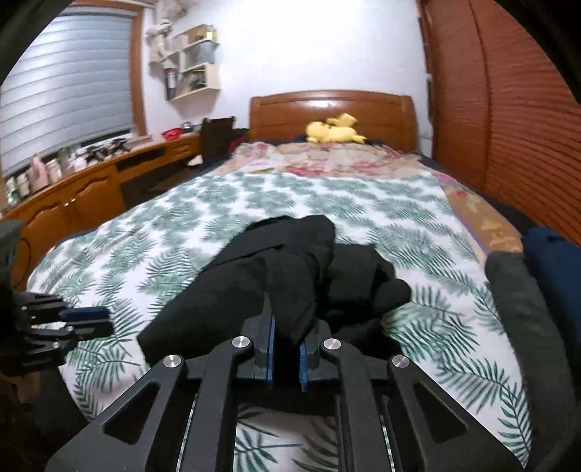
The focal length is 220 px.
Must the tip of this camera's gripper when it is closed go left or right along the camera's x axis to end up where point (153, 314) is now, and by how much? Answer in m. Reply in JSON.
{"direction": "left", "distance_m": 0.201}

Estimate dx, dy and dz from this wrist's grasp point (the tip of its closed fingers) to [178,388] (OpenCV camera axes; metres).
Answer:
(-0.034, 0.010, -0.076)

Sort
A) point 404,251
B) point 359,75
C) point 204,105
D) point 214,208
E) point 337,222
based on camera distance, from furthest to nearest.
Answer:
point 204,105
point 359,75
point 214,208
point 337,222
point 404,251

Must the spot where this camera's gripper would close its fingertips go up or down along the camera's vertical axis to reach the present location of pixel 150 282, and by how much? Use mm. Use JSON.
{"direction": "down", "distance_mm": 43}

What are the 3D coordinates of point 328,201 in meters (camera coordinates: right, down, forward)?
(0.137, -0.120, 0.670)

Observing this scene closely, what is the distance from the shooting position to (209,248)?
47.3cm

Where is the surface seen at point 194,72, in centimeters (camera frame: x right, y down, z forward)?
(-88.7, -165.6, 160.4)

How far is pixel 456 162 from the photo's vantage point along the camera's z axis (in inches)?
37.97

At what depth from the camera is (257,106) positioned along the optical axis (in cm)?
180.0

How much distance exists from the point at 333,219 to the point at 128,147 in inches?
62.66

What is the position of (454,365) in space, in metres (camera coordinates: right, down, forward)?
(0.199, 0.145, 0.171)

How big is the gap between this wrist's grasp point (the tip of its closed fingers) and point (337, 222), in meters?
0.443

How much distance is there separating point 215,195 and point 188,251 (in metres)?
0.359

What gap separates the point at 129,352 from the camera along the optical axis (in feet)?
0.708

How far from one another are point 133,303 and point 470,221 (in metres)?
0.777

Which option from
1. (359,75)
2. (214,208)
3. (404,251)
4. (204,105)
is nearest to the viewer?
(404,251)

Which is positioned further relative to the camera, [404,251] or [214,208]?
[214,208]

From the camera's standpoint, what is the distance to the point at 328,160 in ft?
4.388

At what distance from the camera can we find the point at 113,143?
1.228 meters

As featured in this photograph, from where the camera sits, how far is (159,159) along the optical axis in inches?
57.04

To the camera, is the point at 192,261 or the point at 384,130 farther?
the point at 384,130

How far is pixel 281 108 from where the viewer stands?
5.723 feet

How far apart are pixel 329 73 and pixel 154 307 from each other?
2.094 meters

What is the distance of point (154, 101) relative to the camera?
1609 mm

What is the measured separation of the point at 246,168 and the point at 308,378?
1.228 m

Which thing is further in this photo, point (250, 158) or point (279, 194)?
point (250, 158)

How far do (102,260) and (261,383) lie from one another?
61.0cm
